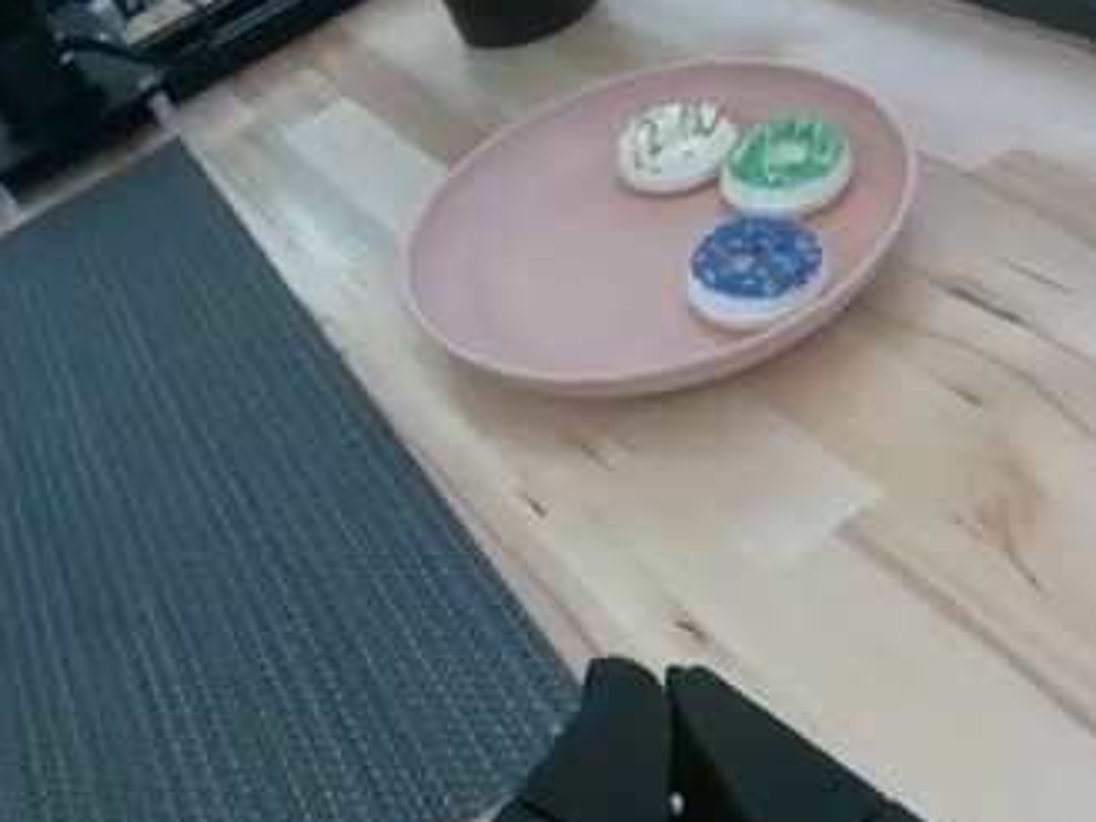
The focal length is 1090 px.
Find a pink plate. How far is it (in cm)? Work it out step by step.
Pixel: (542, 248)
Endpoints: (416, 312), (910, 147)
Size in the image = √((910 − 416)² + (312 − 147)²) = 521 px
Physical size ≈ 19.2 cm
Depth = focal length × physical size / size in the image = 1090 × 19.2 / 521 = 40.2 cm
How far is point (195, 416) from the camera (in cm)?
44.3
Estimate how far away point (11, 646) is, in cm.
38.4
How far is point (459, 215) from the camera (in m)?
0.454
